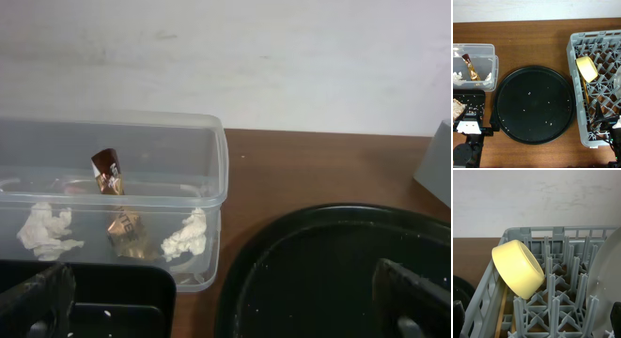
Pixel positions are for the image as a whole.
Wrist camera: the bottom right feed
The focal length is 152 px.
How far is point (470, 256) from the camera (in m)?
0.515
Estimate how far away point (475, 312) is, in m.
0.191
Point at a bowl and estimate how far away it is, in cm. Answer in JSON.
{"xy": [518, 267], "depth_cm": 24.0}
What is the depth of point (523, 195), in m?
0.564
